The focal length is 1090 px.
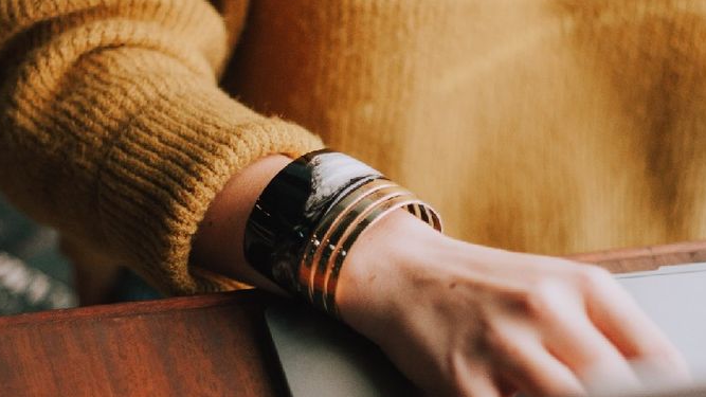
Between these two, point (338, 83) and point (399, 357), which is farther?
point (338, 83)

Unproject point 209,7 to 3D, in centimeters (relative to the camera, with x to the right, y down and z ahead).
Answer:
(-9, -12, 71)

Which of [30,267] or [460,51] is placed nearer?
[460,51]

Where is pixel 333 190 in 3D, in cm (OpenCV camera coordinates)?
(-1, 0, 55)

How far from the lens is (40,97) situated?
0.63 metres

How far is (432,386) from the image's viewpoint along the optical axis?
0.48 meters

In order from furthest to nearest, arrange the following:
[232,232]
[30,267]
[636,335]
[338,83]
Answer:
[30,267] > [338,83] > [232,232] > [636,335]

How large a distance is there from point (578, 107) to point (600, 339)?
415 millimetres

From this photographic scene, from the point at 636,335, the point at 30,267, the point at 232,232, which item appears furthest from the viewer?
the point at 30,267

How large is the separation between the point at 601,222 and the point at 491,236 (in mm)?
94

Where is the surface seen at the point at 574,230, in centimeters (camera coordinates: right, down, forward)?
(18, 3, 88)

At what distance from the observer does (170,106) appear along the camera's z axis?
584 millimetres

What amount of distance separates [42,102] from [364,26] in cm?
23

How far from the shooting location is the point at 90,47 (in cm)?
63

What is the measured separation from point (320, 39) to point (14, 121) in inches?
8.8

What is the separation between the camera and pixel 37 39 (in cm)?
65

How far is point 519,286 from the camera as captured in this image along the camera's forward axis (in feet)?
1.58

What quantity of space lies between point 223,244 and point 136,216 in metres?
0.05

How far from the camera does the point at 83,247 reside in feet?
2.94

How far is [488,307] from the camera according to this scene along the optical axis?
481 millimetres

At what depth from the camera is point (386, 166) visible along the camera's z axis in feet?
2.66

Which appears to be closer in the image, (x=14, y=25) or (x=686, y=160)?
(x=14, y=25)

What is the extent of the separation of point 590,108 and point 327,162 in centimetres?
36
